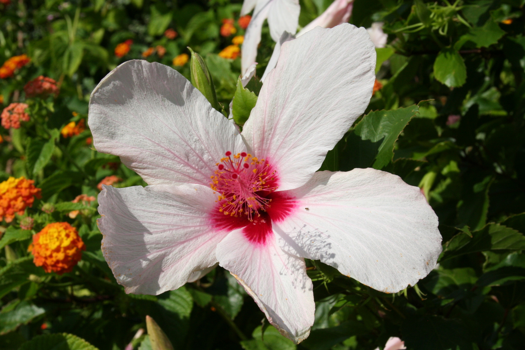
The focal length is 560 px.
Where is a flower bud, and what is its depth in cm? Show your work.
Pixel: (203, 78)
Edges: (188, 47), (219, 111)
Span in the image = √((219 - 188)² + (111 - 47)²) = 71 px
True span ≈ 3.2 cm
Depth = focal length · true span / span in the image = 560 · 3.2 / 71 = 25.2 cm
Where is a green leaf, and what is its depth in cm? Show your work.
Pixel: (385, 130)
Edges: (372, 166), (414, 104)
Span in the image = √((414 - 372)² + (166 - 104)²) = 75 px
True span ≈ 3.4 cm
Depth = focal length · true span / span in the image = 560 · 3.4 / 75 = 25.4 cm
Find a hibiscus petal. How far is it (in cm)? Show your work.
Pixel: (363, 228)
Edges: (286, 193), (440, 249)
Span in the image = √((440 - 286)² + (249 - 193)²) = 164 px
True span ≈ 6.4 cm
Depth = focal length · true span / span in the image = 560 · 6.4 / 164 = 21.9 cm
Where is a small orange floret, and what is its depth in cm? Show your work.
Pixel: (57, 248)
Edges: (33, 259), (80, 238)
Span in the image = √((80 - 33)² + (259 - 238)²) = 51 px
True span ≈ 2.9 cm
Depth = focal length · true span / span in the image = 560 · 2.9 / 51 = 31.8 cm
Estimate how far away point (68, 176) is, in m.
0.394
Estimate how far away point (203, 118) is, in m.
0.236
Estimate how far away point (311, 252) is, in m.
0.222
